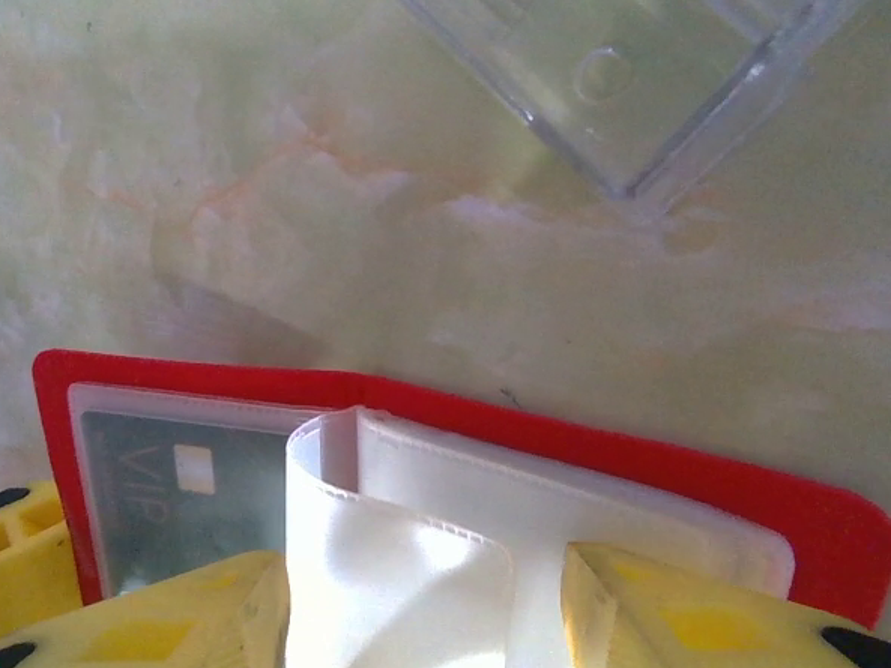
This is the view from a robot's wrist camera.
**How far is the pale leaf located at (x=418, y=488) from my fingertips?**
0.017 m

